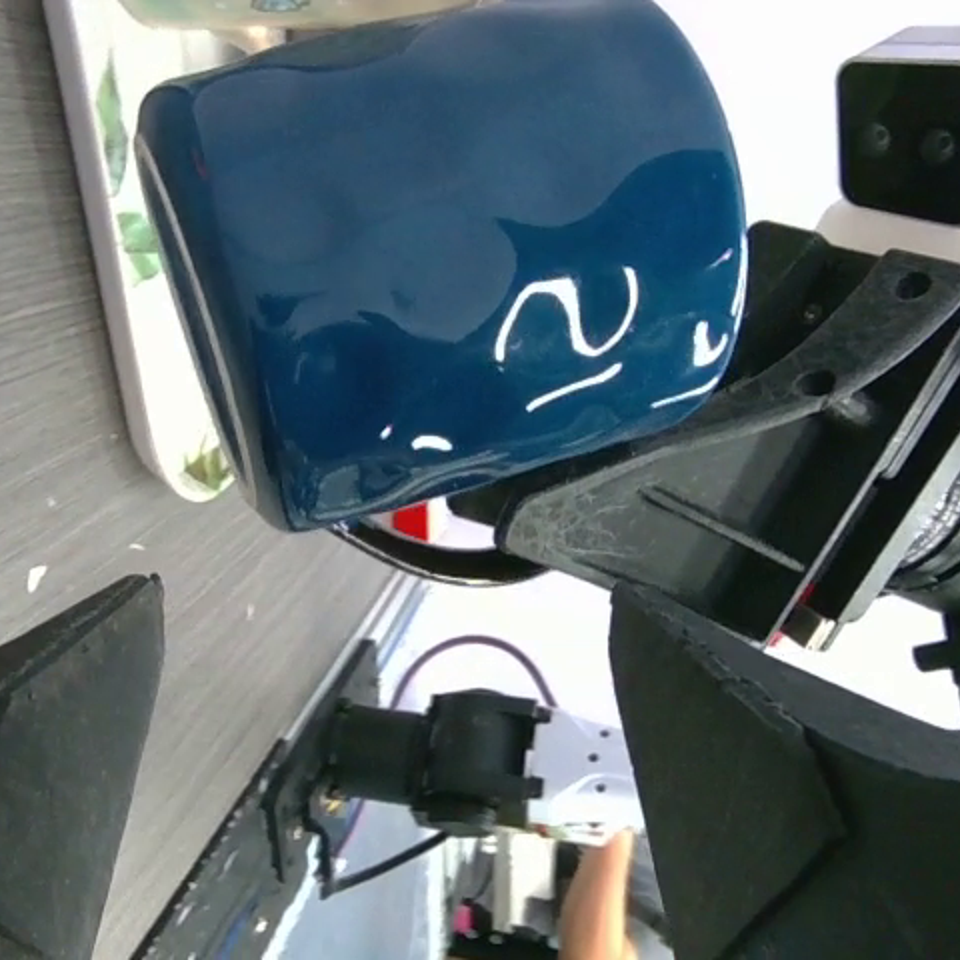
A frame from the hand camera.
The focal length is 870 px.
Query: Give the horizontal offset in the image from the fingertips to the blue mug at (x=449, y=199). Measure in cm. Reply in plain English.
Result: 1.0 cm to the right to line up with the blue mug at (x=449, y=199).
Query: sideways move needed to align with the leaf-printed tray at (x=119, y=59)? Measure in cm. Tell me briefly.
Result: Probably 10.2 cm to the left.
